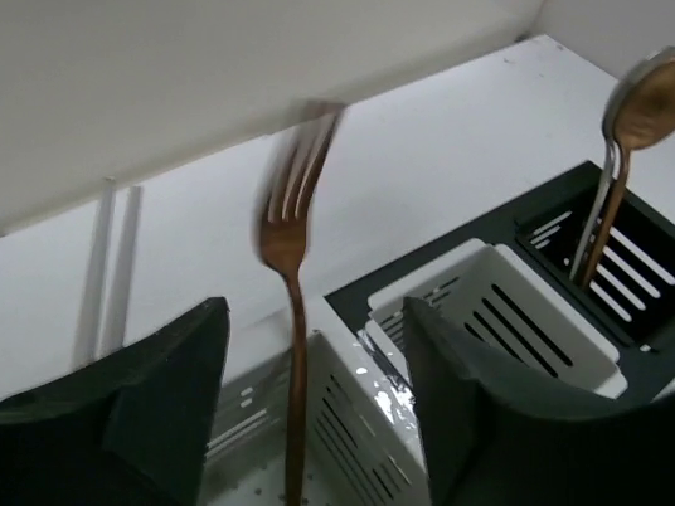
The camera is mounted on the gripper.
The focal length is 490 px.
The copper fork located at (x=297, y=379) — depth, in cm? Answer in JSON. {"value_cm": 18.8}
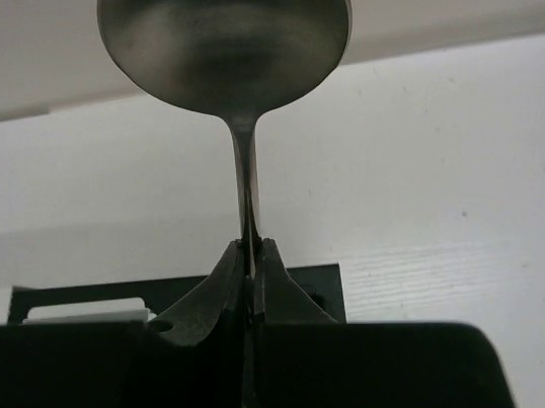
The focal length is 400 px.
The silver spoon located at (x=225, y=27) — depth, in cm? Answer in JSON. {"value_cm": 10.6}
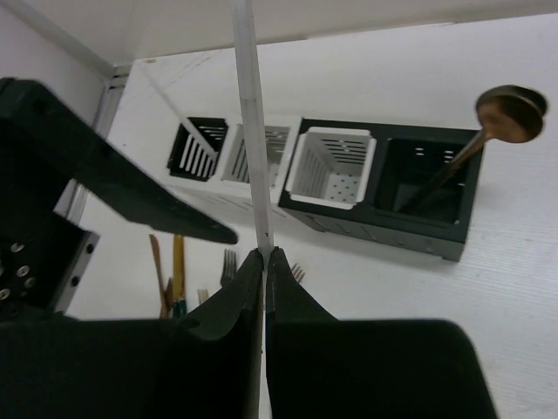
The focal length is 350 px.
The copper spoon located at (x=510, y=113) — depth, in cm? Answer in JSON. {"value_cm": 25.6}
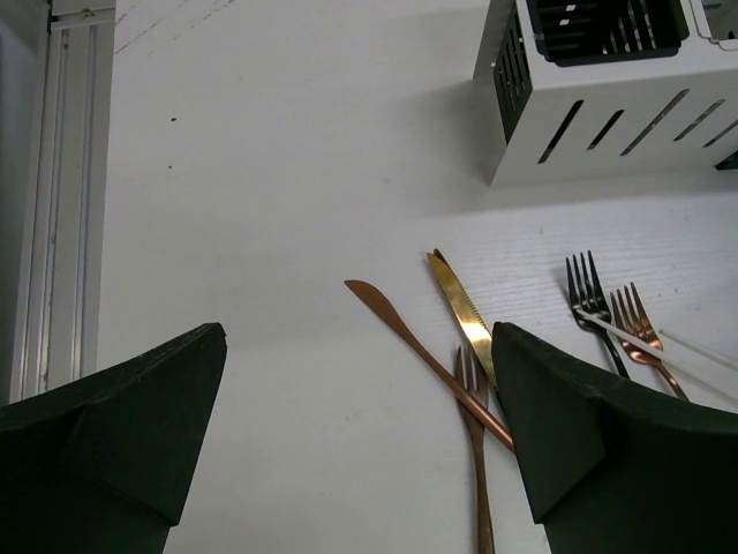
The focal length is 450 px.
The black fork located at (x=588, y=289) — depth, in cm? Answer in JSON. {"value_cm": 34.5}
